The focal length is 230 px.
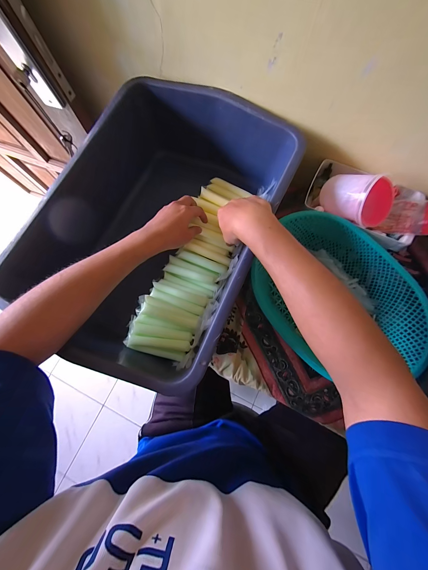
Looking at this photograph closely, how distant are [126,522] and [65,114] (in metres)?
0.723

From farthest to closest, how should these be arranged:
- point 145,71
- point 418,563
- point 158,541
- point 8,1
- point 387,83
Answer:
point 145,71, point 8,1, point 387,83, point 158,541, point 418,563

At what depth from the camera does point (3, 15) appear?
0.366 meters

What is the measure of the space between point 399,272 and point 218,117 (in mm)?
443

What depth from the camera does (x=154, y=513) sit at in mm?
216

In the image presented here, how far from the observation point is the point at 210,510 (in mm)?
230

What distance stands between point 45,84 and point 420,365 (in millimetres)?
842

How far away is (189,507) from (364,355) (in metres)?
0.227

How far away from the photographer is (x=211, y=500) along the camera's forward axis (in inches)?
9.51

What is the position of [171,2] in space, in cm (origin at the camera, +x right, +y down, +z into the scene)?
(-6.3, -42.2, 34.6)

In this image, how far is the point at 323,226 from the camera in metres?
0.437

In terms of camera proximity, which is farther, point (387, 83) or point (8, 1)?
point (8, 1)

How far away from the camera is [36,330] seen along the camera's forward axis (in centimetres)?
27.9

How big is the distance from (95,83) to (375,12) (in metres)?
0.575

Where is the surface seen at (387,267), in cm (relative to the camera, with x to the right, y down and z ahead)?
(30.8, -3.2, 40.9)

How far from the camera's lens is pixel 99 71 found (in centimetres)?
53.0

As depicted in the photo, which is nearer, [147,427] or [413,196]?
[413,196]

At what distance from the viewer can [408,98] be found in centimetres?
32.3

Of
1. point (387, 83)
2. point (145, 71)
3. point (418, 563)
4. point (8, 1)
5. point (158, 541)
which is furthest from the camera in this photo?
point (145, 71)

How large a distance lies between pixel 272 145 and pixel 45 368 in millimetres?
1313

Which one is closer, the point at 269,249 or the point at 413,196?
the point at 269,249

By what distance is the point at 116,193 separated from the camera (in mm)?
508

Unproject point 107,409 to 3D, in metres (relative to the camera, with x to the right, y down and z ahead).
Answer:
(-0.499, 0.584, 1.100)
